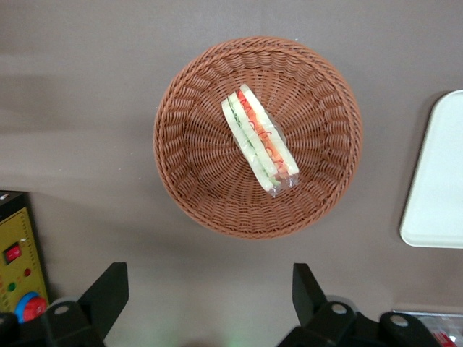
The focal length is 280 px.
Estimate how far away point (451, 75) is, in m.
0.402
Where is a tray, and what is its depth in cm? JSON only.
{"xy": [437, 180], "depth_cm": 45.7}
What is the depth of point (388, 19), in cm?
38.0
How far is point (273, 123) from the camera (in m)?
0.355
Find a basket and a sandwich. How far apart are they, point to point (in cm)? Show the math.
Basket: pixel (188, 166), depth: about 45.4 cm
Sandwich: pixel (259, 142), depth: about 35.2 cm
Offset across the image: about 10.8 cm
Depth offset = 45.4 - 35.2 = 10.2 cm
Straight-line distance = sqrt(offset across the image^2 + depth offset^2) = sqrt(10.8^2 + 10.2^2) = 14.9 cm
